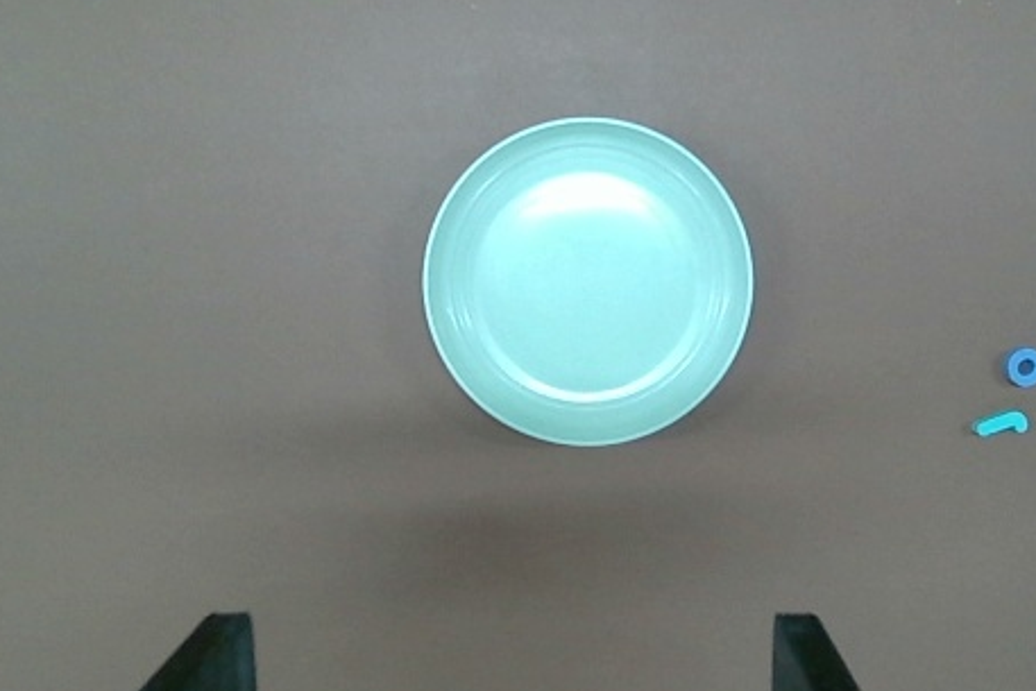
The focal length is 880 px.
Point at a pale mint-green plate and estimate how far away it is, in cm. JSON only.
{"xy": [588, 261], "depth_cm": 54.6}
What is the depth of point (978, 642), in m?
0.579
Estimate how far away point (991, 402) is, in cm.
56.6
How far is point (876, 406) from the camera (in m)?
0.564
